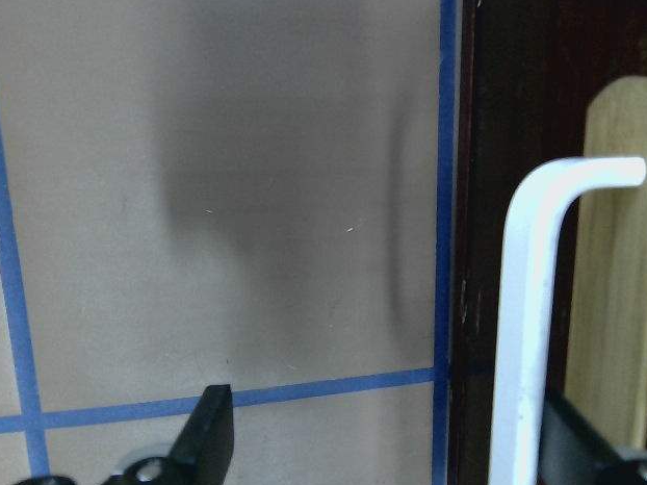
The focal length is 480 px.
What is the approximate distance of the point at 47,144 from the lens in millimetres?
241

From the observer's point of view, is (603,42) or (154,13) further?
(154,13)

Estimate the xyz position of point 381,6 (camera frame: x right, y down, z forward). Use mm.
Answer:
(32, -129, 263)

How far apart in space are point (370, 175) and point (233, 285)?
0.330 ft

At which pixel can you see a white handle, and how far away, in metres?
(524, 335), 0.134 metres

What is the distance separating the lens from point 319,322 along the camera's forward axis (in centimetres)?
28.8

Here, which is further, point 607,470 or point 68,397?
point 68,397

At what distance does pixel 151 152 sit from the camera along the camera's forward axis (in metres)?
0.252

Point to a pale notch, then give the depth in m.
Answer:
(618, 250), 0.150 m

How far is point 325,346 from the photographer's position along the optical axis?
0.955 feet

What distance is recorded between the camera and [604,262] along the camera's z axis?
155 millimetres

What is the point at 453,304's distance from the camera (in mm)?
303

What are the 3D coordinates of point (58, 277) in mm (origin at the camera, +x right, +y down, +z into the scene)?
(-138, 18, 254)

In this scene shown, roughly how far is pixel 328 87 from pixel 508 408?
0.622 ft

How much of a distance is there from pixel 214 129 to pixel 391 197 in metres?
0.106

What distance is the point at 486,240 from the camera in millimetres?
267

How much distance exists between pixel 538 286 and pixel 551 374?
0.070 metres

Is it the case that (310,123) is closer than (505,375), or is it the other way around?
(505,375)

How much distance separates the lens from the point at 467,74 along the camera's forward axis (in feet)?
0.891
